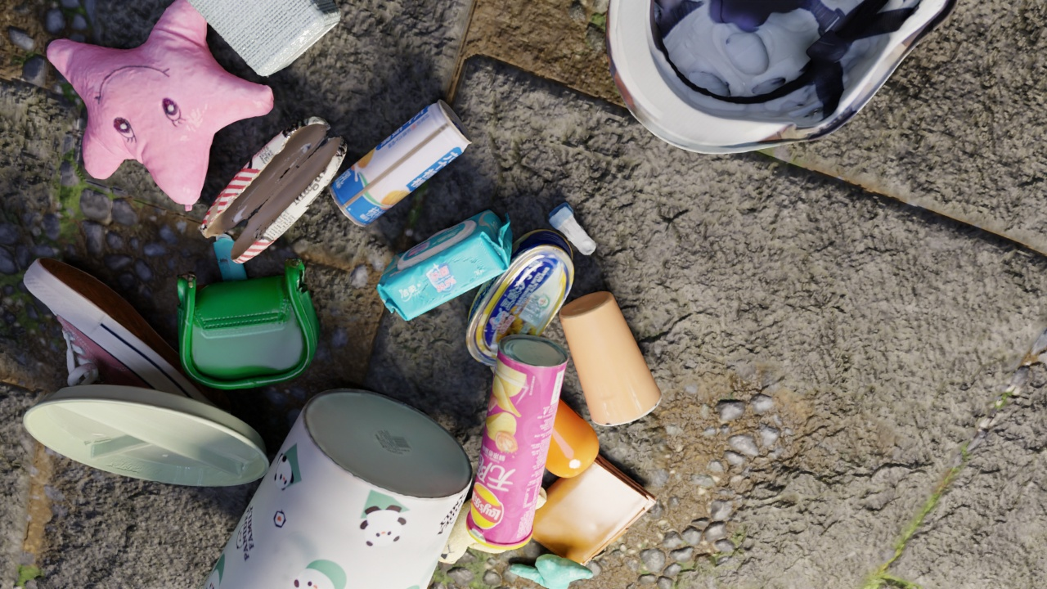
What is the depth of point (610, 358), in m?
0.735
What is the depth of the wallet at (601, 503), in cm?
86.7
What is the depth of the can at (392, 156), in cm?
70.8
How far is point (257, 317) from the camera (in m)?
0.715
